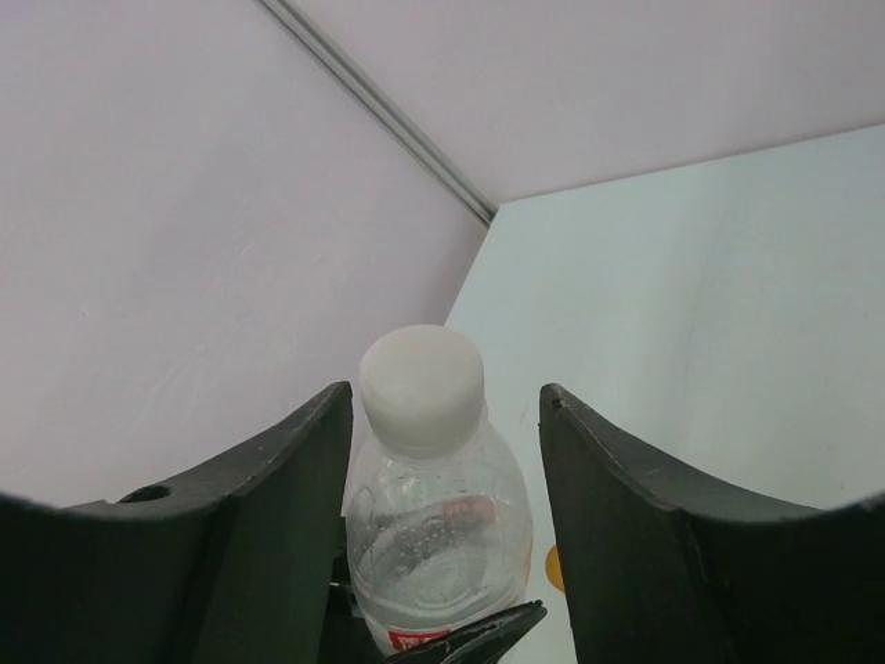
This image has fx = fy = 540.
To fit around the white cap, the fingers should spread 3 cm.
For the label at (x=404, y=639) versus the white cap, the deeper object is the label.
